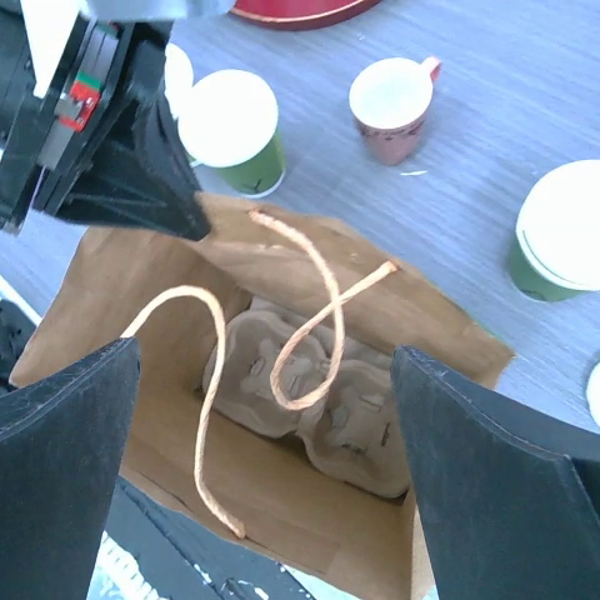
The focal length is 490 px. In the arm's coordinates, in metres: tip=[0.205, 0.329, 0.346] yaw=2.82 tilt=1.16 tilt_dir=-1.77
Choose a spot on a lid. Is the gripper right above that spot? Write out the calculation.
Lid: at (593, 221)
Going straight down, the gripper lands at: (356, 411)
Gap right in the image ≈ 0.173 m
Gap up in the image ≈ 0.119 m
Image right, in the arm's axes = (cos(yaw), sin(yaw)) = (cos(2.82), sin(2.82)) = (-0.949, 0.316)
Image up, in the arm's axes = (-sin(yaw), cos(yaw)) = (-0.316, -0.949)
Move = gap right · image right + gap up · image up = 0.173 · (-0.949, 0.316) + 0.119 · (-0.316, -0.949) = (-0.202, -0.058) m
New position = tip + move = (0.205, 0.329) + (-0.202, -0.058) = (0.003, 0.271) m
Distance to move = √((-0.202)² + (-0.058)²) = 0.210 m
Lined up (within 0.02 m)? 0.210 ≥ 0.02, so no
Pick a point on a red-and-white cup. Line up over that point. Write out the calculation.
Red-and-white cup: at (390, 94)
Going straight down, the gripper lands at: (356, 411)
Gap right in the image ≈ 0.047 m
Gap up in the image ≈ 0.267 m
Image right, in the arm's axes = (cos(yaw), sin(yaw)) = (cos(2.82), sin(2.82)) = (-0.949, 0.316)
Image up, in the arm's axes = (-sin(yaw), cos(yaw)) = (-0.316, -0.949)
Move = gap right · image right + gap up · image up = 0.047 · (-0.949, 0.316) + 0.267 · (-0.316, -0.949) = (-0.129, -0.239) m
New position = tip + move = (0.205, 0.329) + (-0.129, -0.239) = (0.076, 0.090) m
Distance to move = √((-0.129)² + (-0.239)²) = 0.272 m
Lined up before the move (within 0.02 m)? 0.272 ≥ 0.02, so no
